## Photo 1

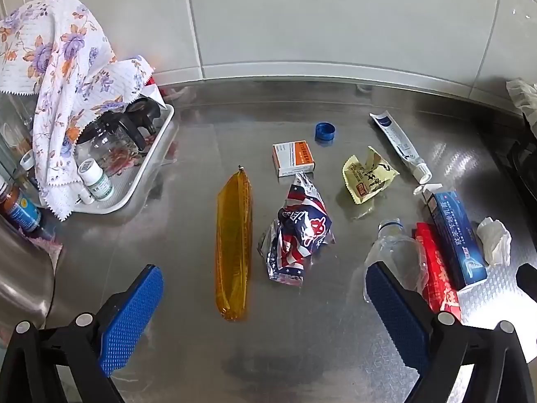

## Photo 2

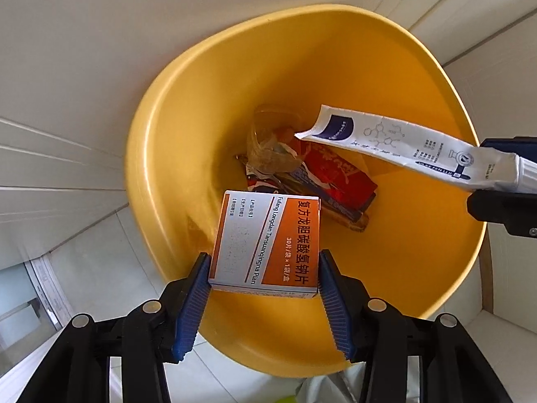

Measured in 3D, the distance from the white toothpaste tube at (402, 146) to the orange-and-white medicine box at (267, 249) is 10 cm.
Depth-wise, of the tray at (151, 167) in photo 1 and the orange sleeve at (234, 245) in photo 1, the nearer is the orange sleeve.
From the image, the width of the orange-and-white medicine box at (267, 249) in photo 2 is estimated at 5 cm.
